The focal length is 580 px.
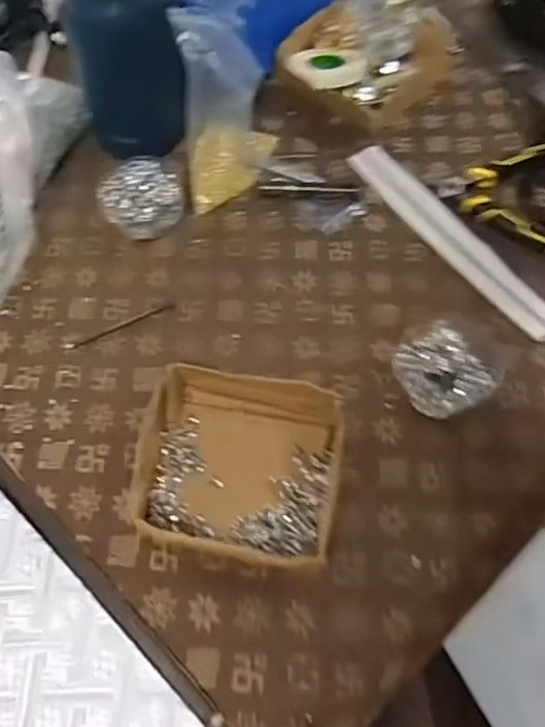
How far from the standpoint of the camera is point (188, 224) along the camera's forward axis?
21.30 inches

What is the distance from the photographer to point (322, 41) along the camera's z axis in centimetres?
63.5

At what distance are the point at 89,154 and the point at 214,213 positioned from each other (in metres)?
0.152

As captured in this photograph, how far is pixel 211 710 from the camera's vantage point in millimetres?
362

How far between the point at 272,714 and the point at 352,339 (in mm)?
278

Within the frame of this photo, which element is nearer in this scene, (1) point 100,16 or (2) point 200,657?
(2) point 200,657

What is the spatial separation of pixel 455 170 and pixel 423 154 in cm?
4.1

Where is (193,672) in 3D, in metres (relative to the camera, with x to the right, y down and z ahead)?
(-0.051, 0.199, 0.373)

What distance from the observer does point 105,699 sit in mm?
357

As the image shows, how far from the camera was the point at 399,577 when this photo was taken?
40.3 cm

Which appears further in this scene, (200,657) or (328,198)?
(328,198)

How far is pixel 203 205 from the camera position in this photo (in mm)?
551

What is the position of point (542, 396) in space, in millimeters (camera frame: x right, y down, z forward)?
(208, 25, 470)

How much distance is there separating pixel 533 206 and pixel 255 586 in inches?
16.45

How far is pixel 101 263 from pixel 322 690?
385 mm

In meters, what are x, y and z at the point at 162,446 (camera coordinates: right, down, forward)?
(-0.084, 0.063, 0.438)

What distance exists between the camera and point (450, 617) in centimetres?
41.3

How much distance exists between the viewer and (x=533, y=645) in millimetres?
731

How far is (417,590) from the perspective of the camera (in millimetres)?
400

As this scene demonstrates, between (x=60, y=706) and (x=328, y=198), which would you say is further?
(x=328, y=198)

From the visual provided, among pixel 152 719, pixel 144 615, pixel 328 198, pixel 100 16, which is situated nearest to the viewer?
pixel 152 719

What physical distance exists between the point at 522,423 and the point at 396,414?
94 millimetres

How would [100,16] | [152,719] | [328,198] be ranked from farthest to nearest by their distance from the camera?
[328,198]
[100,16]
[152,719]
